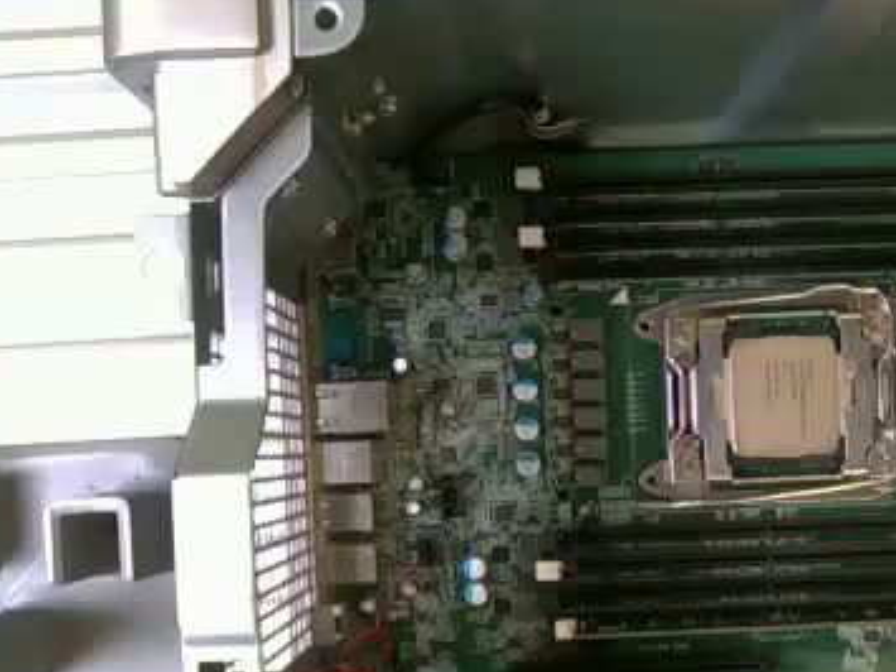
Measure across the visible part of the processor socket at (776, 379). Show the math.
True size: about 7.4 cm
Edges: (774, 293), (780, 500)
Size in pixels = sqrt((780 - 774)^2 + (500 - 293)^2) = 207 px
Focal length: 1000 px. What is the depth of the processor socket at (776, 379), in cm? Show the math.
Depth = focal length * true size / size in pixels = 1000 * 7.4 / 207 = 35.7 cm
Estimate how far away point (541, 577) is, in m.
0.343
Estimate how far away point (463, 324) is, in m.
0.359
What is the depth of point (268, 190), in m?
0.225
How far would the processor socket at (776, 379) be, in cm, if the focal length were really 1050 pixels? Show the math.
Depth = focal length * true size / size in pixels = 1050 * 7.4 / 207 = 37.5 cm
